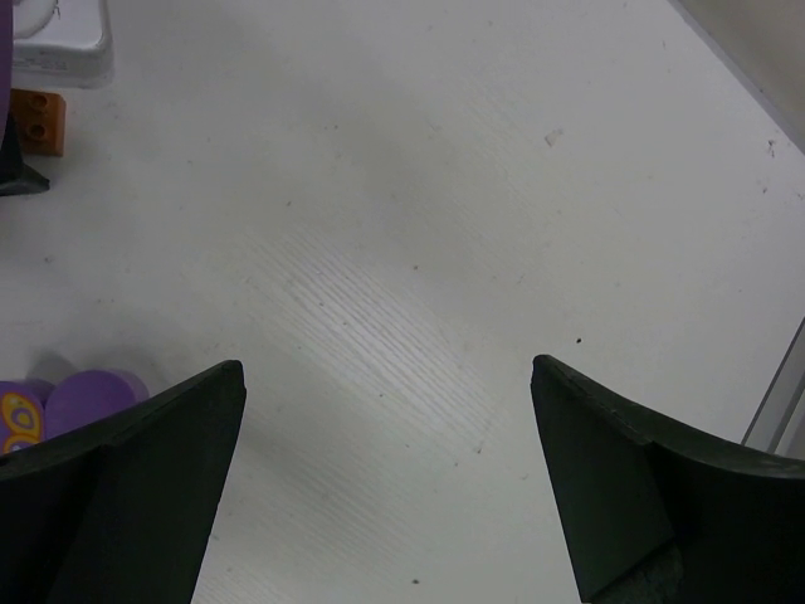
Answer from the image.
How much approach distance remains between the fingertips and the purple lego at (76, 398)? I need it in centimetres. Roughly 3.4 cm
Would lining up on the purple lego at (76, 398) mean heading right? (Y/N) N
